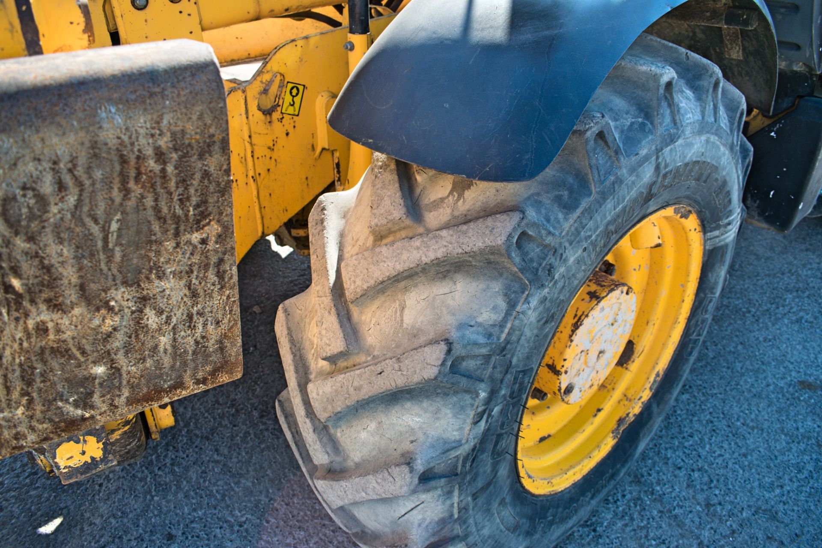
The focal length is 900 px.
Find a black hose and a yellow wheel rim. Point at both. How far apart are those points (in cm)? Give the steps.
Black hose: at (314, 17), depth ≈ 160.1 cm
Yellow wheel rim: at (611, 351), depth ≈ 144.9 cm
Difference across the image ≈ 76.4 cm
Depth difference = 160.1 − 144.9 = 15.2 cm
Straight-line distance = √(difference across the image² + depth difference²) = √(76.4² + 15.2²) = 77.9 cm
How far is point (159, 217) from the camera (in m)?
0.933
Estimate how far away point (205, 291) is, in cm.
98.7
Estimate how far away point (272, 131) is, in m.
1.394
